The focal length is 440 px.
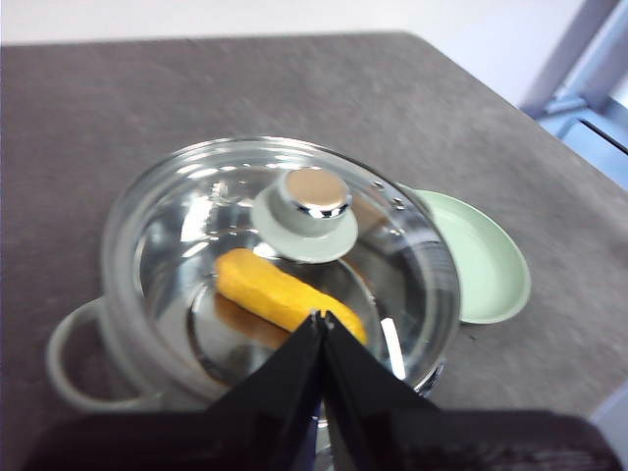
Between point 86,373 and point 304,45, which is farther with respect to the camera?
point 304,45

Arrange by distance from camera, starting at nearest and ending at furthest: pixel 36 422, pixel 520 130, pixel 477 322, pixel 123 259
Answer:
pixel 123 259, pixel 36 422, pixel 477 322, pixel 520 130

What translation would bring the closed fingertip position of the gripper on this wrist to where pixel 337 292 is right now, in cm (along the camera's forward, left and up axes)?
(24.3, -1.3, -2.1)

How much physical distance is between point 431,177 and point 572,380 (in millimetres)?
318

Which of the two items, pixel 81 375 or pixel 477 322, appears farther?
pixel 477 322

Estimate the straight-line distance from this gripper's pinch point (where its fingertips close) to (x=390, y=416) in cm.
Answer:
7.6

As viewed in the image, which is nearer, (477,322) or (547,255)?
(477,322)

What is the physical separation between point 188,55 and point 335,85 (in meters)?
0.244

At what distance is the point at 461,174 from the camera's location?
26.82 inches

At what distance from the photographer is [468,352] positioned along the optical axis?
459 mm

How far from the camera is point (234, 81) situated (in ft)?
2.279

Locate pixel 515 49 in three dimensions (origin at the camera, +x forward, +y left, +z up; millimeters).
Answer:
(1363, -591, 568)

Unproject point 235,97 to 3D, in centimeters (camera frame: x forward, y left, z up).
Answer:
(66.7, 12.7, 20.7)

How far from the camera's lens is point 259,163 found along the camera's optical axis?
38.4 centimetres

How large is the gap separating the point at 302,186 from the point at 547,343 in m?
0.378

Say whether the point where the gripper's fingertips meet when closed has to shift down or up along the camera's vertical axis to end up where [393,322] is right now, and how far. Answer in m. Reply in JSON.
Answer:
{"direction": "down", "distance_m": 0.039}

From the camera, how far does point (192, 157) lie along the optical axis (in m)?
0.347

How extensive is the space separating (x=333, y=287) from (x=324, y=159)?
0.113 m

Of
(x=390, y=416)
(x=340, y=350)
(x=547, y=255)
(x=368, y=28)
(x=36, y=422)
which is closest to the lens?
(x=390, y=416)

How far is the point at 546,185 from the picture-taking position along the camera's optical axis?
28.38 inches

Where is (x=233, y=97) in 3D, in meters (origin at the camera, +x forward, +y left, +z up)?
(0.665, 0.131, 0.206)

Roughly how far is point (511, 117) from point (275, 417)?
2.999 feet

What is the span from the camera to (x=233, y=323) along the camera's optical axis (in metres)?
0.344

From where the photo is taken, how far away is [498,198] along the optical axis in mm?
661

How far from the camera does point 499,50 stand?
1318mm

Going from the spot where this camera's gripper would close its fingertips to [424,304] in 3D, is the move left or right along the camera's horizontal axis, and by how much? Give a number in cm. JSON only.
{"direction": "right", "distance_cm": 7.4}

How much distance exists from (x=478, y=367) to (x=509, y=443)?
0.433 meters
